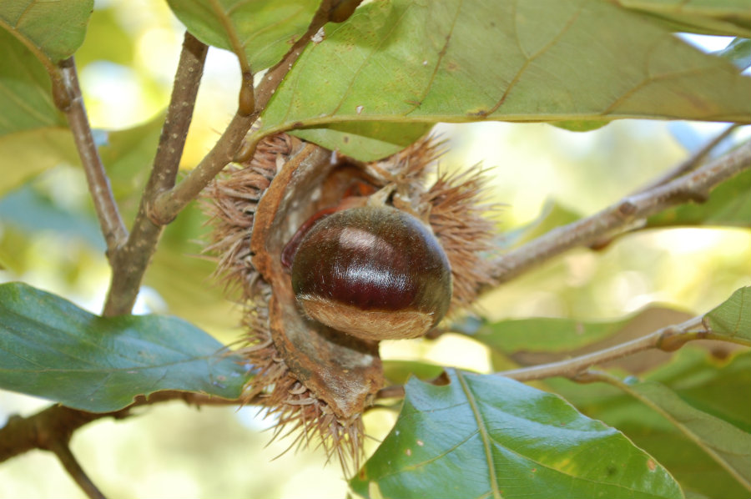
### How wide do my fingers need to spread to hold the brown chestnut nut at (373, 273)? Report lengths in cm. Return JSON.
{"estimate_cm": 2.2}

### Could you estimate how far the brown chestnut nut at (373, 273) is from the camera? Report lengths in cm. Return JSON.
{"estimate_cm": 13.7}

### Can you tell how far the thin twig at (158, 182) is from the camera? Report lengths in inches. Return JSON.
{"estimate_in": 5.6}

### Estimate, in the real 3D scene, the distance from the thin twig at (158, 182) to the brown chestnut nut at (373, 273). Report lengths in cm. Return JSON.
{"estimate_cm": 3.3}

